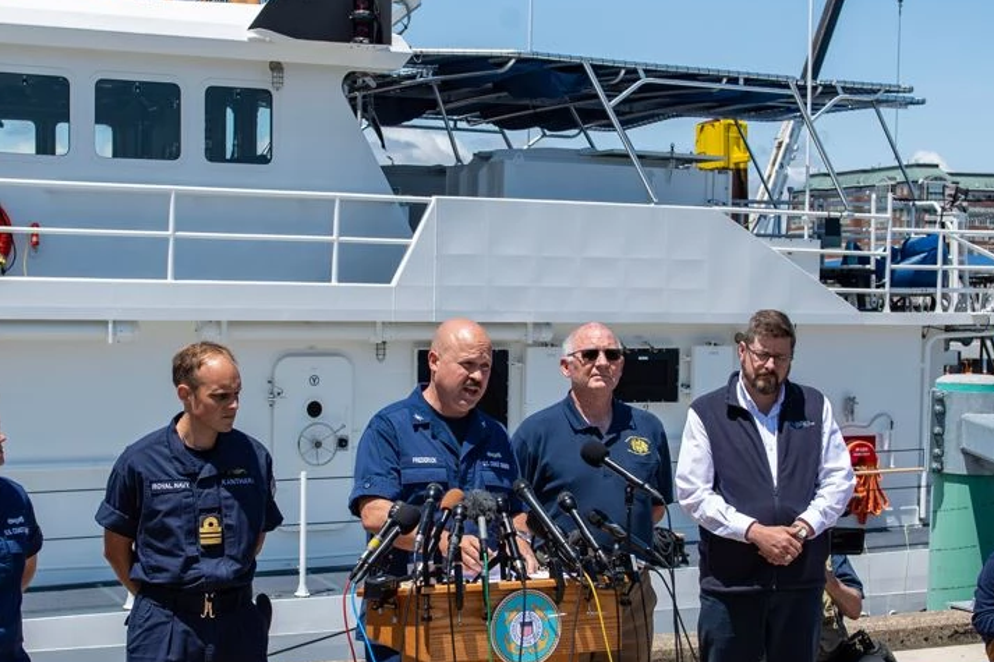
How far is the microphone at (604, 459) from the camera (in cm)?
443.0
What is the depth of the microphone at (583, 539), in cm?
407.2
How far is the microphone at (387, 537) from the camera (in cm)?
387.5
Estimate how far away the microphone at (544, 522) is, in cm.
398.6
